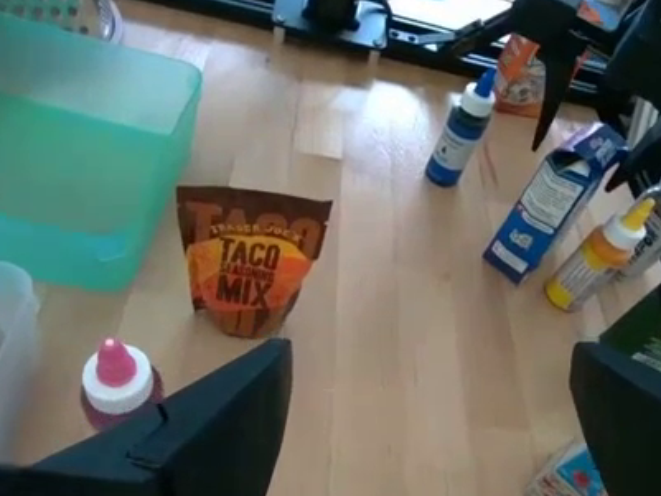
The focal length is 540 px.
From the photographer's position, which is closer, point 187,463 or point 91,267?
point 187,463

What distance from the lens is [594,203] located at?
1.765ft

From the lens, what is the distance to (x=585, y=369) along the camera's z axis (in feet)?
0.311

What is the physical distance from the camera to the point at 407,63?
626 mm

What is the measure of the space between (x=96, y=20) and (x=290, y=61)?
18.3 cm

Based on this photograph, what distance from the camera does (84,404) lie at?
0.790 feet

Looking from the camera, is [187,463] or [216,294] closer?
[187,463]

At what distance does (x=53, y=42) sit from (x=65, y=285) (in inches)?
7.81

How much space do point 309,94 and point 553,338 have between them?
331 mm

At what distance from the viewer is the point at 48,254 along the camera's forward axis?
1.100ft

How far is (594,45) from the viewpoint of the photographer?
34.1 cm

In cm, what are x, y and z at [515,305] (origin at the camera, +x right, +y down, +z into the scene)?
(15.3, 4.8, 42.8)

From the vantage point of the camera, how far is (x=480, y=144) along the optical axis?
55.8cm

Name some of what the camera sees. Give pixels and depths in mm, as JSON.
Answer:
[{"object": "taco mix packet", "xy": [253, 266], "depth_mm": 318}, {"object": "green tray", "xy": [65, 150], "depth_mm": 438}, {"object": "red-capped bottle", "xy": [112, 379], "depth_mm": 229}]

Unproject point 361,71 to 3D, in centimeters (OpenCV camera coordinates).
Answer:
(3.6, -19.4, 59.6)

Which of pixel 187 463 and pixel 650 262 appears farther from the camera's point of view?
pixel 650 262

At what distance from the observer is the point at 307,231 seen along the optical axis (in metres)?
0.299

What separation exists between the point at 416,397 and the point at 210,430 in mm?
309
